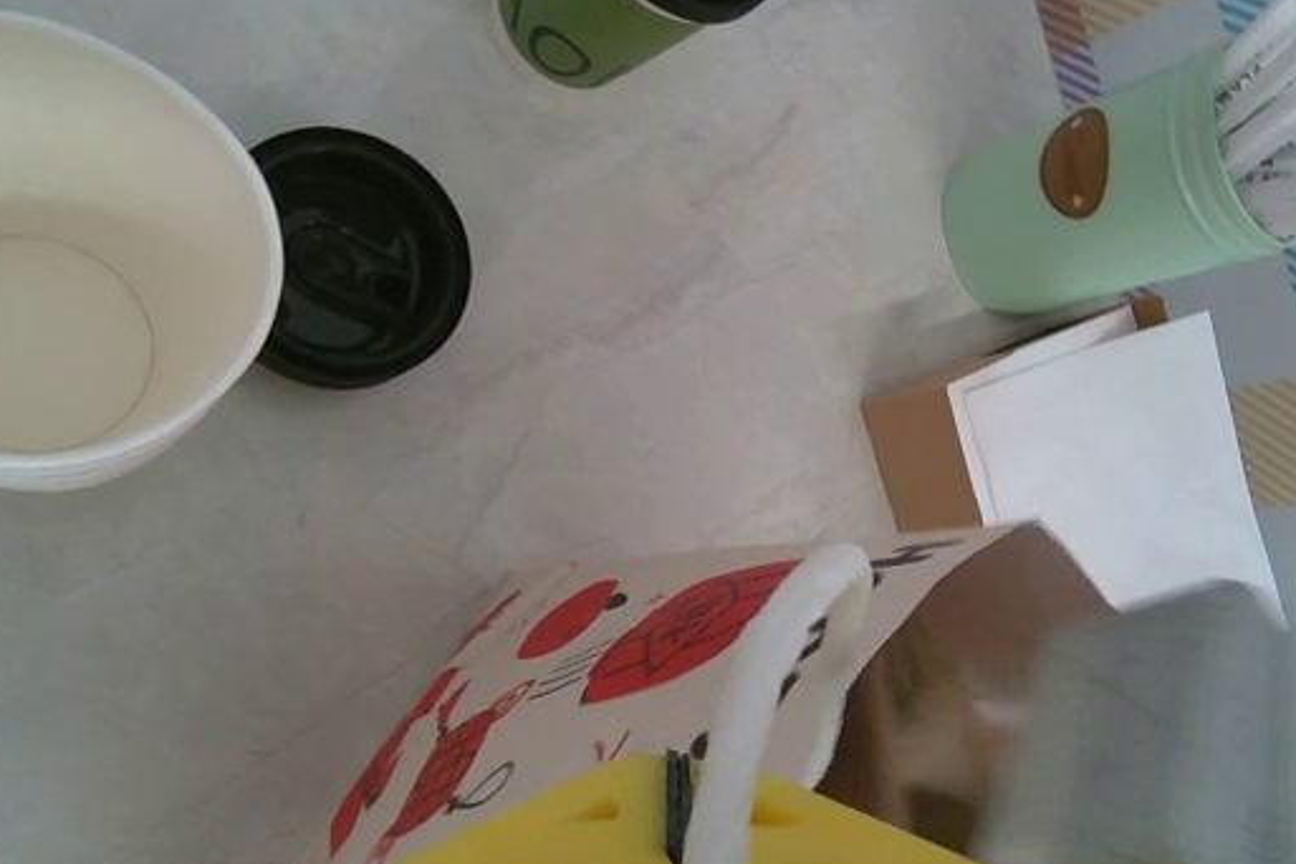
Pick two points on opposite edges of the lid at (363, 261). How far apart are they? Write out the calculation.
Physical size ≈ 8.9 cm
Endpoints: (357, 132), (369, 385)
Apparent size = √((369 − 357)² + (385 − 132)²) = 253 px
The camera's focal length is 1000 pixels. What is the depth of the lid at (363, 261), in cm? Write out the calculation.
Distance from the camera = focal length × physical size ÷ apparent size = 1000 × 8.9 ÷ 253 = 35.2 cm
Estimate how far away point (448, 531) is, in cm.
38.6
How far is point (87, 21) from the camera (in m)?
0.337
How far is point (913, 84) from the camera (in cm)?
57.0
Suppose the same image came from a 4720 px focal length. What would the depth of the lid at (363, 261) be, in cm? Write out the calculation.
Distance from the camera = focal length × physical size ÷ apparent size = 4720 × 8.9 ÷ 253 = 166.0 cm
